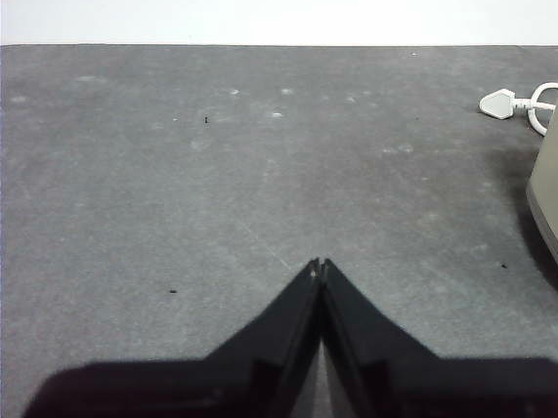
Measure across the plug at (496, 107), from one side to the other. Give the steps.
Real span ~ 3.0 cm
Edges: (496, 91), (496, 117)
Span in the image = 117 - 91 = 26 px
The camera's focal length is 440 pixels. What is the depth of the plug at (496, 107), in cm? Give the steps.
Distance from the camera = focal length * real span / span in the image = 440 * 3.0 / 26 = 50.8 cm
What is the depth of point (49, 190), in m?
0.357
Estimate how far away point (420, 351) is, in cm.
8.1
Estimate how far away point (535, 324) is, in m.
0.265
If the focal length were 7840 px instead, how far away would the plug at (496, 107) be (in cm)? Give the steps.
Distance from the camera = focal length * real span / span in the image = 7840 * 3.0 / 26 = 904.6 cm
